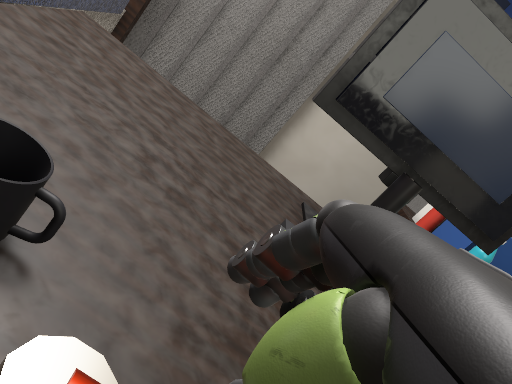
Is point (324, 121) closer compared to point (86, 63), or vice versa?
point (86, 63)

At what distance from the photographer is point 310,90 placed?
2.728 m

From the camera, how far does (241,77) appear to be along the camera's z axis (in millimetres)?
2721

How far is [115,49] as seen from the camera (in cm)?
117.8

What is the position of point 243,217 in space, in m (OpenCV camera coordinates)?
(-0.027, 0.055, 0.901)

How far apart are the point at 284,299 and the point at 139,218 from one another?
0.468 m

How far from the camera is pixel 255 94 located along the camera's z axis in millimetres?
2756

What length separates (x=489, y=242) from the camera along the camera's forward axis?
3.892 feet

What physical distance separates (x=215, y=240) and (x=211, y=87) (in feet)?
7.120

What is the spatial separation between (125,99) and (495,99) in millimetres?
883

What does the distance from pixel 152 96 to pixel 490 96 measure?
844mm

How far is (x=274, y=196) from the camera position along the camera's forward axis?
3.805 feet

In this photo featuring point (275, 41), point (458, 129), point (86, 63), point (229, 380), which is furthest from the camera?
point (275, 41)

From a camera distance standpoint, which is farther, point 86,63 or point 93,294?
point 86,63

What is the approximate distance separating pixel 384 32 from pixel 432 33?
0.354 feet

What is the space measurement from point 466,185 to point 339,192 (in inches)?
79.78

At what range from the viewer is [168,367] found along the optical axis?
1.484ft

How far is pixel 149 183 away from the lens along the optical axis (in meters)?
0.730

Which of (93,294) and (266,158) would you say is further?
(266,158)

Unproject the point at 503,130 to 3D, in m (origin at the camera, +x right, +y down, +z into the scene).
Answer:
(0.619, -0.154, 1.047)

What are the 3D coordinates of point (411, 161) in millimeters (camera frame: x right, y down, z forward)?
(405, -79, 1091)

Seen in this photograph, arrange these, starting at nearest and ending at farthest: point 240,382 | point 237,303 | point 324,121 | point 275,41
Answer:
point 240,382
point 237,303
point 275,41
point 324,121

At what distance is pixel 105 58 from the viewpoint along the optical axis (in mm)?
1064
